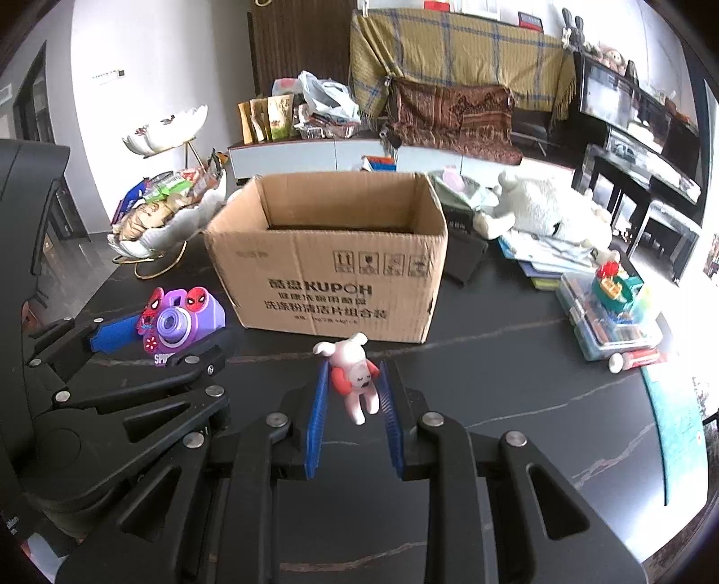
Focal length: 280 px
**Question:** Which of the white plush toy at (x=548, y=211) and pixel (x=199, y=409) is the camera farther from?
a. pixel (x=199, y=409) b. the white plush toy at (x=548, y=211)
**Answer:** b

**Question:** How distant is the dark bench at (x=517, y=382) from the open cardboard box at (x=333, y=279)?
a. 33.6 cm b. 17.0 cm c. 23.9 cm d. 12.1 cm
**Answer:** c

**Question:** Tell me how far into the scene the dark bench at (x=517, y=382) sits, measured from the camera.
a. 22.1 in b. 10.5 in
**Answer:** b

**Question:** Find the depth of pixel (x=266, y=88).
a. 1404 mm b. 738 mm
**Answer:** a

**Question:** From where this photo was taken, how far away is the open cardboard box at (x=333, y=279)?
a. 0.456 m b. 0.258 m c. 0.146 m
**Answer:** b

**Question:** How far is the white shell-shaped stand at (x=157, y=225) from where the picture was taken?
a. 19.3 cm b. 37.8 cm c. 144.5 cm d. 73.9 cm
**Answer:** b

